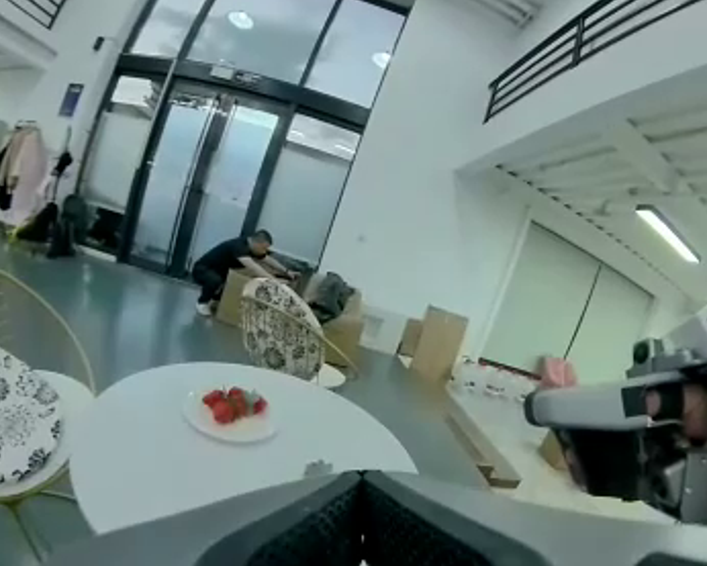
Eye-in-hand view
the plate near (240, 430) z distance from camera ... 0.39m.
closer one (the surface at (458, 195), the surface at (442, 432)) ... The surface at (442, 432).
the surface at (319, 119) distance from viewpoint ... 3.60m.
camera-to-surface at (585, 191) distance ... 2.98m.
depth of the surface at (111, 180) ... 3.35m.
distance from camera to the surface at (587, 217) ... 3.73m.
the surface at (587, 217) ↔ the plate near (240, 430) distance ... 4.92m.
